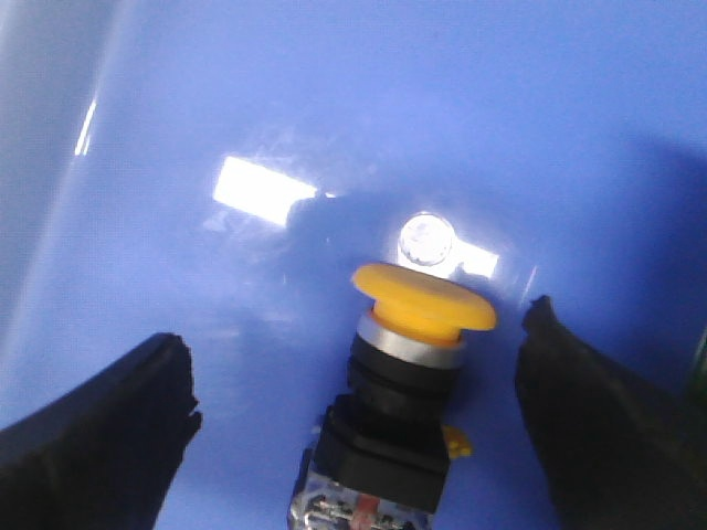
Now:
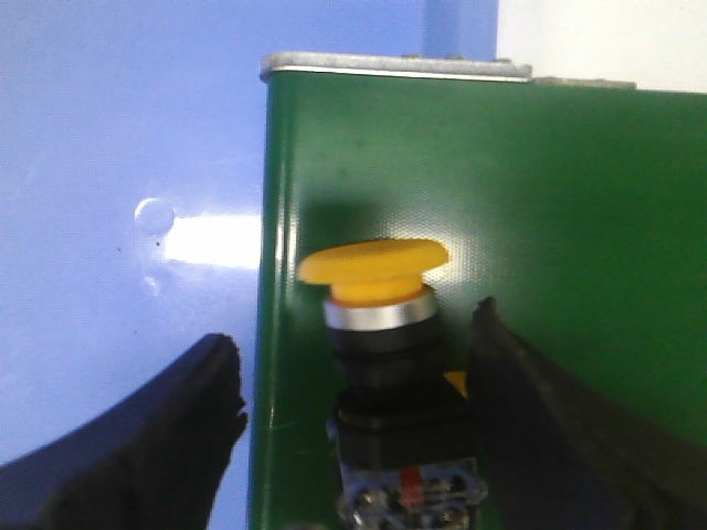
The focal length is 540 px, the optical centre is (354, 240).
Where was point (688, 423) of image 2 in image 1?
out of view
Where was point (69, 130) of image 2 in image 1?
[344, 87]
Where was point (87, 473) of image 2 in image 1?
on the gripper
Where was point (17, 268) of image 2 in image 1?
[223, 250]
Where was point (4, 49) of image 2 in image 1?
out of view
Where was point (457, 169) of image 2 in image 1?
out of view
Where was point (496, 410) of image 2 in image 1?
on the gripper
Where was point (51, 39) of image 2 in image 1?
out of view
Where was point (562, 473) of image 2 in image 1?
on the gripper
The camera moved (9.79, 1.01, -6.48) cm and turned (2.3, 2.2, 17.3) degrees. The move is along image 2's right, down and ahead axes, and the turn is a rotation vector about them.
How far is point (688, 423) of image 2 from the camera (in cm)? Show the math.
Same point in image 1: out of view, so can't triangulate
Depth ≈ 16.6 cm
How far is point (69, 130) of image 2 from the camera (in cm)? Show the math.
Same point in image 1: (344, 87)
Lens distortion: small
Without the rotation = (344, 87) rotated by (-2.3, -2.2, -17.3) degrees = (282, 122)
Parallax in x = 282 - 69 = 213 px
Pixels from centre = 282 - 354 = -72 px
Depth = (focal length · move right - pixels from centre · move ahead) / parallax = (540 · 9.79 - (-72) · (-6.48)) / 213 = (5286.6 - 466.56) / 213 = 4820.04 / 213 = 22.6 cm
